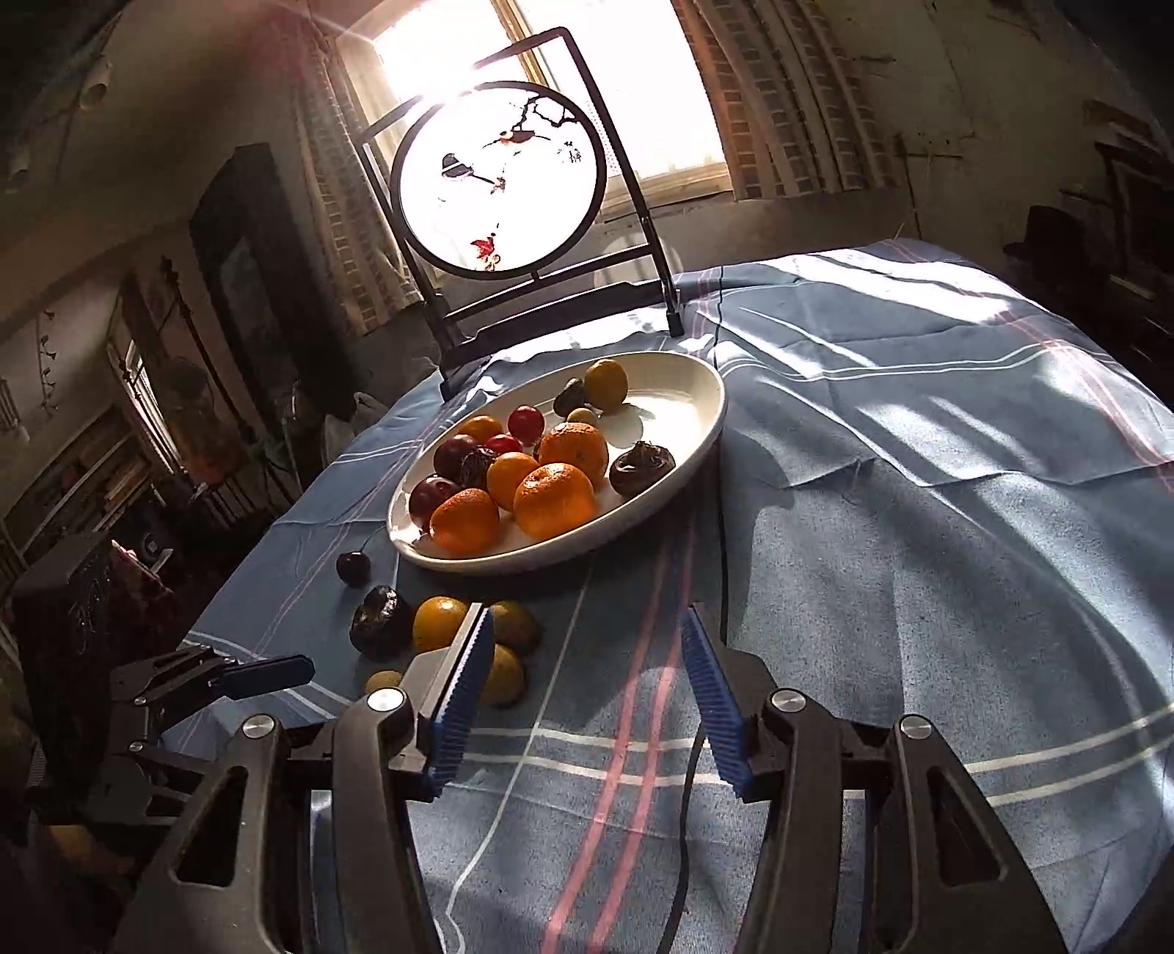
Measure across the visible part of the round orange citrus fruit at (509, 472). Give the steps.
Real size ≈ 3.4 cm
Endpoints: (494, 500), (521, 452)
Size in pixels = sqrt((521 - 494)^2 + (500 - 452)^2) = 55 px
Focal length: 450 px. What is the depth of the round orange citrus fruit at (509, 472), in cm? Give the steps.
Depth = focal length * real size / size in pixels = 450 * 3.4 / 55 = 27.8 cm
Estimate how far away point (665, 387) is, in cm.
35.1
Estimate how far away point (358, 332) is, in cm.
118.3
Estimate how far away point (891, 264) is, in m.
0.488
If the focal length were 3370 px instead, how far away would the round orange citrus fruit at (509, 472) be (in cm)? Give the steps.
Depth = focal length * real size / size in pixels = 3370 * 3.4 / 55 = 208.3 cm
